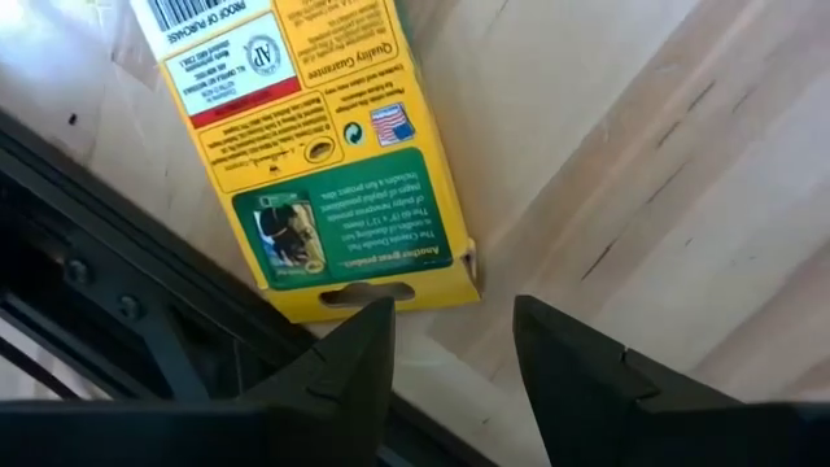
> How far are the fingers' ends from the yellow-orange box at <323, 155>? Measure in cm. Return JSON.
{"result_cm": 5.4}
